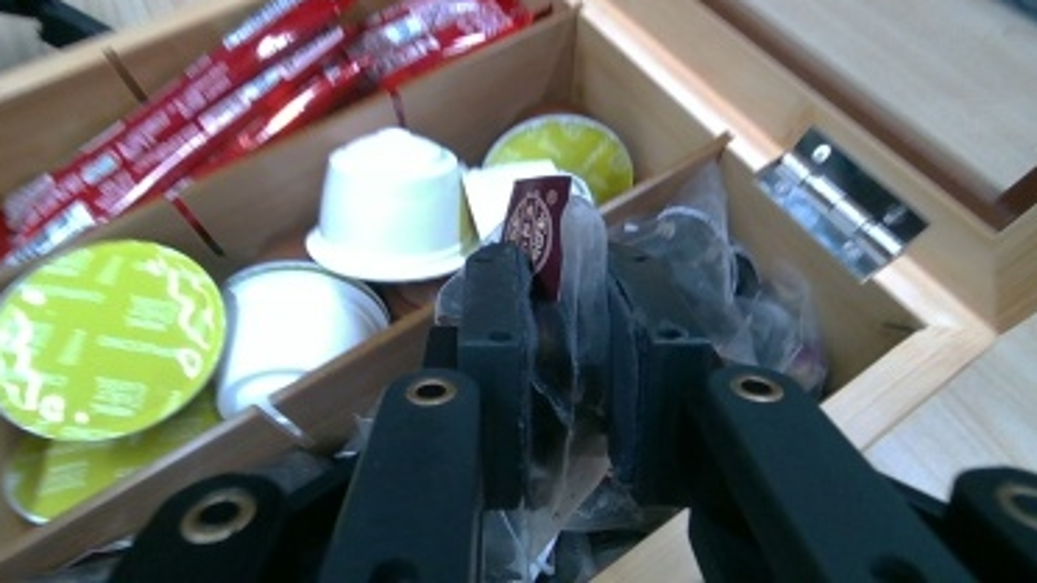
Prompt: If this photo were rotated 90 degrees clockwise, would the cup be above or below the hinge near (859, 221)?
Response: above

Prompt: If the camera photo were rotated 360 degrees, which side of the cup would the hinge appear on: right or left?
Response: right

